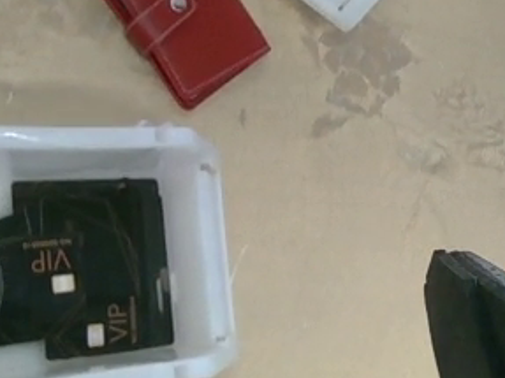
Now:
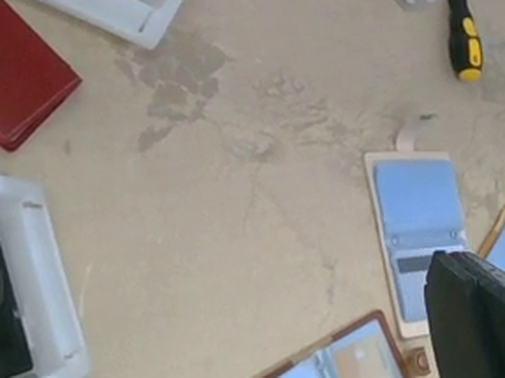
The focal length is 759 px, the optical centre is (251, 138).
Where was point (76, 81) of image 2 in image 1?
[265, 50]
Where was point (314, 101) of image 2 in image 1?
[492, 121]
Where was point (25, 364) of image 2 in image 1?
[168, 337]
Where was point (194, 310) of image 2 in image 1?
[340, 317]
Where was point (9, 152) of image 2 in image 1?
[186, 109]
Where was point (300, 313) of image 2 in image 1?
hidden
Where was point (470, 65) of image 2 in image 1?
out of view
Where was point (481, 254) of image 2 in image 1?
out of view
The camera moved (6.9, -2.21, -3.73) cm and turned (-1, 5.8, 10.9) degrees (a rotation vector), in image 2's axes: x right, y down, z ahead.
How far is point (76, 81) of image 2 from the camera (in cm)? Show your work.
Same point in image 1: (265, 50)
Lens distortion: small
Corrected for the turn = (265, 50) rotated by (1, -5.8, -10.9) degrees = (170, 42)
Shift in x = 170 − 76 = 94 px
Pixels from centre = 170 − 251 = -81 px
Depth = (focal length × move right − pixels from centre × move ahead) / shift = (759 × 6.9 − (-81) × (-3.73)) / 94 = (5237.1 − 302.13) / 94 = 4934.97 / 94 = 52.5 cm
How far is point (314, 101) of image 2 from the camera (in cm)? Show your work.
Same point in image 1: (492, 121)
Lens distortion: small
Corrected for the turn = (492, 121) rotated by (1, -5.8, -10.9) degrees = (402, 71)
Shift in x = 402 − 314 = 88 px
Pixels from centre = 402 − 251 = 151 px
Depth = (focal length × move right − pixels from centre × move ahead) / shift = (759 × 6.9 − 151 × (-3.73)) / 88 = (5237.1 − (-563.23)) / 88 = 5800.33 / 88 = 65.9 cm
